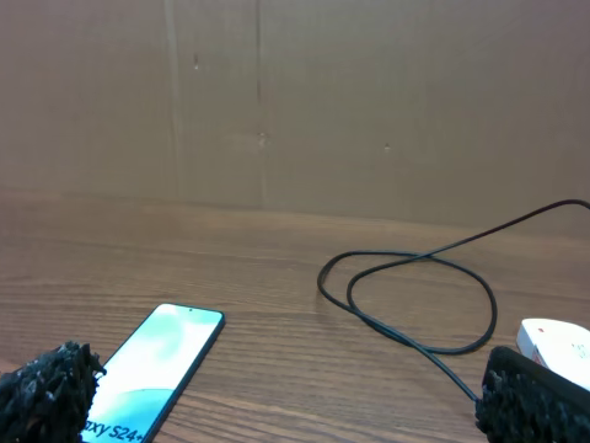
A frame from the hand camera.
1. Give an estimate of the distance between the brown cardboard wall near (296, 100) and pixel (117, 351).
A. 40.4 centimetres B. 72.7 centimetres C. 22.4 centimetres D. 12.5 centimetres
A
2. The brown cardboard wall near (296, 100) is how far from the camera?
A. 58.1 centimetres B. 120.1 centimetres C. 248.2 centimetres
A
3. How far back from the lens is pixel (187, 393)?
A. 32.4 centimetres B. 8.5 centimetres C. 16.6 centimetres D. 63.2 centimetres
A
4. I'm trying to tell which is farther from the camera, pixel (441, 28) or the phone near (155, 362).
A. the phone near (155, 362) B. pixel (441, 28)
B
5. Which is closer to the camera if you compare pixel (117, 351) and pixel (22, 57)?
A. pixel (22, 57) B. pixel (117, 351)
B
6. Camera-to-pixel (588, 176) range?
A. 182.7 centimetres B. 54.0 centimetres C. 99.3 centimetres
B
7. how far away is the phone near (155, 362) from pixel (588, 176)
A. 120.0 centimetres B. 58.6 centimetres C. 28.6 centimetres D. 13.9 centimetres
B
